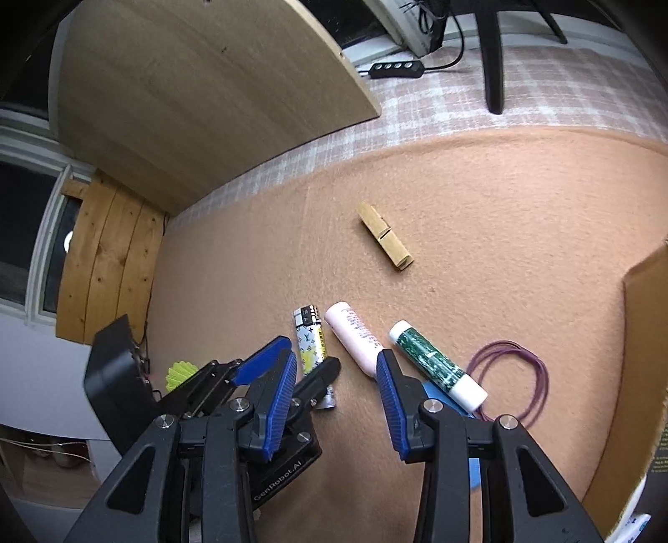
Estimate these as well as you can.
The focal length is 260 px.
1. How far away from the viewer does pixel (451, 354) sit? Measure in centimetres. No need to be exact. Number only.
14
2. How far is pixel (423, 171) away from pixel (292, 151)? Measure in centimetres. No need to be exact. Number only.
18
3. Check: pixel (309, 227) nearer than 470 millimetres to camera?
yep
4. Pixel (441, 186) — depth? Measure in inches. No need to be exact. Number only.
6
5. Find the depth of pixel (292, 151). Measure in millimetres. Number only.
280
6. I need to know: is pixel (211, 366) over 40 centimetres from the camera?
nope
